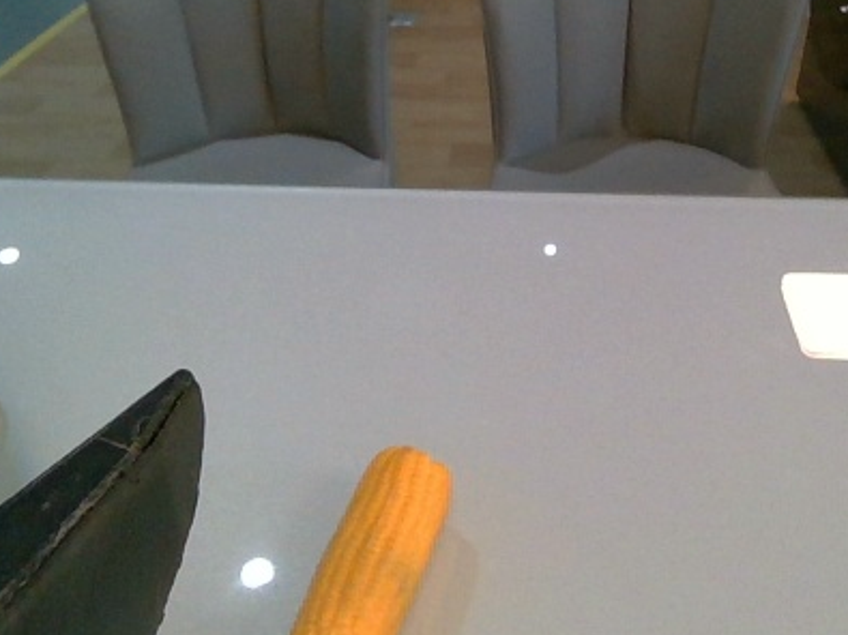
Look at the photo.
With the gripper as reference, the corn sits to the left.
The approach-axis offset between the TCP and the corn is 19.0 cm.
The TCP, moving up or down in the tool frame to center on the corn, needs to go 28.7 cm down.
